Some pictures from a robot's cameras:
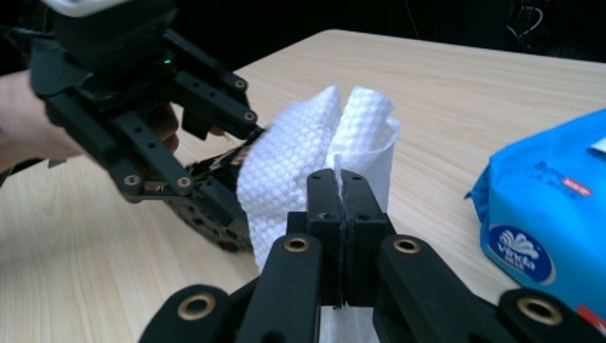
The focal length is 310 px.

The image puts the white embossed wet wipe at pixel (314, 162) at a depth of 117 mm.
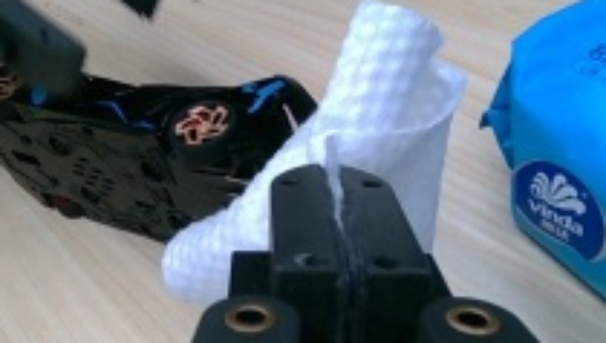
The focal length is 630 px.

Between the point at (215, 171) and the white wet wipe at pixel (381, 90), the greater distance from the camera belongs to the point at (215, 171).
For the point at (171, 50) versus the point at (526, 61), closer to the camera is the point at (526, 61).
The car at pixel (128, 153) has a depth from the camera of 199 mm.
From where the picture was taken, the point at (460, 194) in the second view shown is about 233 mm away.
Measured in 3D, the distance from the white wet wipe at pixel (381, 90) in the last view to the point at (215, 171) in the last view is 75 mm.
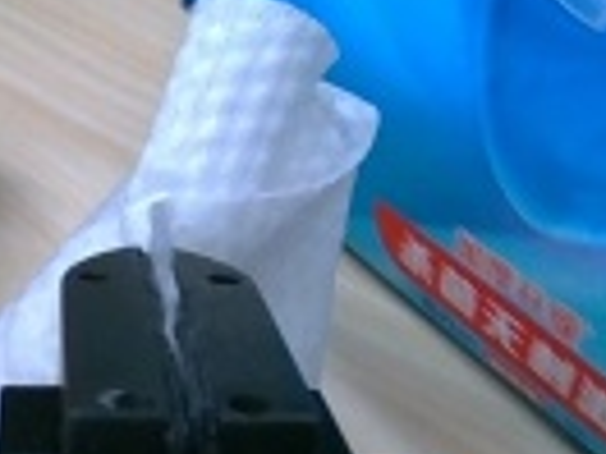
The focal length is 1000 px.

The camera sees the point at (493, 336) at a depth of 179 mm.
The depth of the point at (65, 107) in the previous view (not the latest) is 204 mm.
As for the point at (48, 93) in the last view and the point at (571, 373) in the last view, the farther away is the point at (48, 93) in the last view.
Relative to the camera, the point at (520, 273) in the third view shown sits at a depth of 166 mm.
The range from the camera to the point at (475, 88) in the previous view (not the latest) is 276 mm.
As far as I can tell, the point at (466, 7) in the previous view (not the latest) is 325 mm from the camera.
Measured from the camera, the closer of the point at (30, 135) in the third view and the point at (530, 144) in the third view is the point at (530, 144) in the third view.
